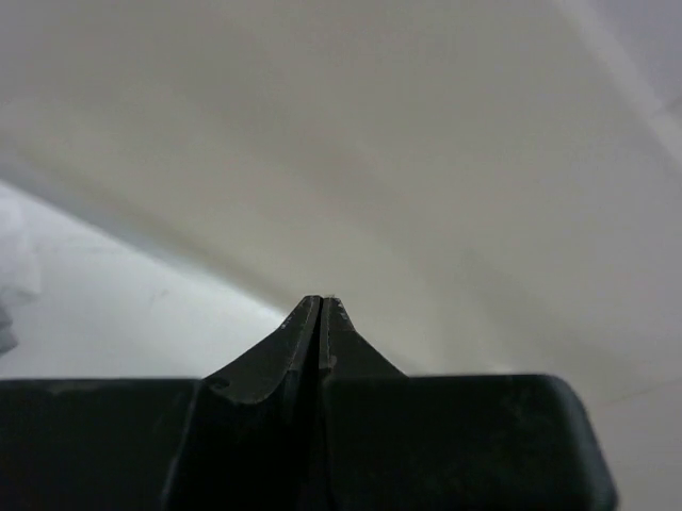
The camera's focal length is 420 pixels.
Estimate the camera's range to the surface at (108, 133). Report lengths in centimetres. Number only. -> 49.5
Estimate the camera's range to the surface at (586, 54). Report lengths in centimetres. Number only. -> 38.4
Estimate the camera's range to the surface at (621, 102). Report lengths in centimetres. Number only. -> 41.2
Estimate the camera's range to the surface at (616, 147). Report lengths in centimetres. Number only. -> 44.5
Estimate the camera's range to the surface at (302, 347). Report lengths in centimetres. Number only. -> 9.6
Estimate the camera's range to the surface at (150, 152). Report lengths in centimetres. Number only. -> 50.9
